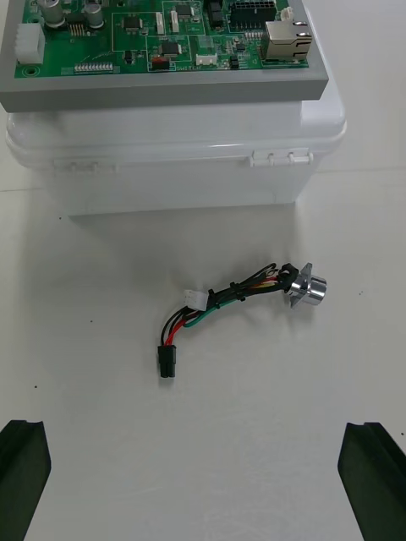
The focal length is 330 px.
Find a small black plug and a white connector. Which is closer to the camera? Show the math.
Small black plug: pixel (167, 357), depth ≈ 27.6 cm
White connector: pixel (30, 44), depth ≈ 18.6 cm
Comparison: 18.6 < 27.6
Closer to the camera: white connector
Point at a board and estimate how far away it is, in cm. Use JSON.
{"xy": [114, 47], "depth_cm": 19.8}
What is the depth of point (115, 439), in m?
0.262
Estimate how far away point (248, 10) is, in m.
0.206
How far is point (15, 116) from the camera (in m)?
0.217
